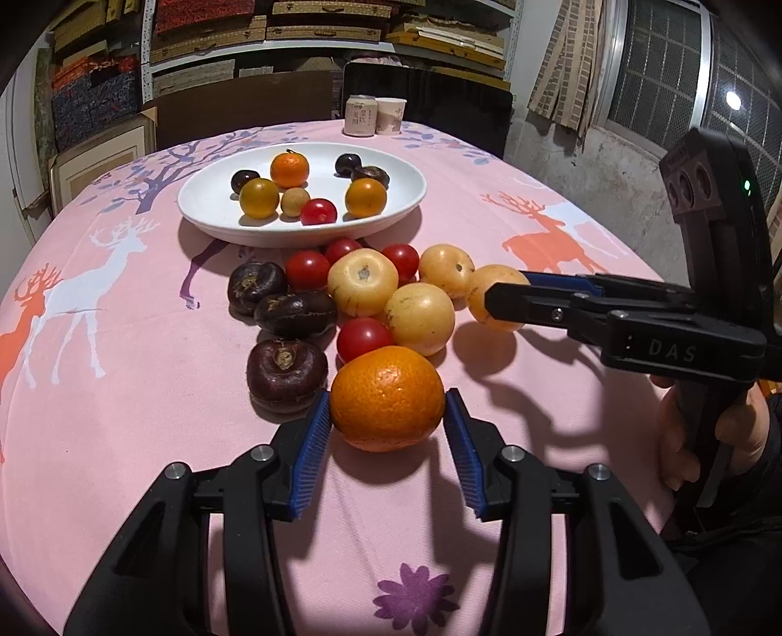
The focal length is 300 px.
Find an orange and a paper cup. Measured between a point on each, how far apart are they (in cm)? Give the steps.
Orange: pixel (386, 394), depth ≈ 10.1 cm
Paper cup: pixel (389, 106), depth ≈ 51.3 cm
Gap in the image plane ≈ 47.5 cm
Depth gap = 51.3 - 10.1 = 41.2 cm
Distance = √(gap in the image plane² + depth gap²) = √(47.5² + 41.2²) = 62.9 cm
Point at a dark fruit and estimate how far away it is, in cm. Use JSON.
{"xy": [286, 372], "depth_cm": 13.4}
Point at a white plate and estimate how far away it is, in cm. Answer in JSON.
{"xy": [207, 202], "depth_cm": 25.7}
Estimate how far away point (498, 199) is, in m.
0.37
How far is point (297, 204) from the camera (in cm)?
24.0
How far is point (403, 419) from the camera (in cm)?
10.1
